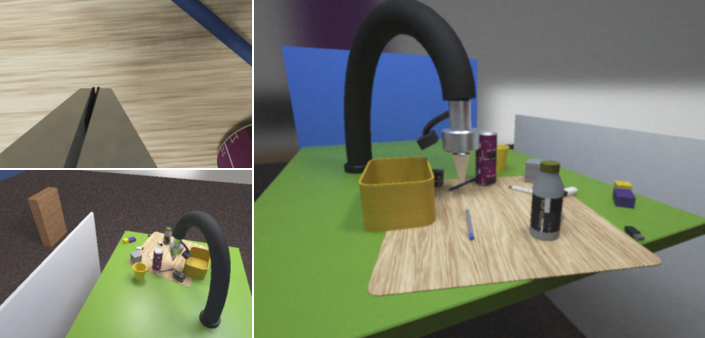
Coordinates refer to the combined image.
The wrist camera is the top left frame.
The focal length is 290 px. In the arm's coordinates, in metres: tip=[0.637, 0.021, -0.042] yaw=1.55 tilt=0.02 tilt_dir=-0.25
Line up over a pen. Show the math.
Pen: pixel (248, 53)
Going straight down, the gripper lands at: (106, 51)
Gap right in the picture: about 0.062 m
Gap up in the picture: about 0.003 m
Picture right, in the arm's axes = (cos(yaw), sin(yaw)) = (cos(1.55), sin(1.55)) = (0.021, 1.000)
Picture up, in the arm's axes = (-sin(yaw), cos(yaw)) = (-1.000, 0.021)
Move = gap right * picture right + gap up * picture up = 0.062 * (0.021, 1.000) + 0.003 * (-1.000, 0.021) = (-0.002, 0.062) m
New position = tip + move = (0.637, 0.021) + (-0.002, 0.062) = (0.635, 0.083) m
Length of the move = sqrt((-0.002)^2 + 0.062^2) = 0.062 m
Lined up before moving (within 0.02 m)? 0.062 >= 0.02, so no
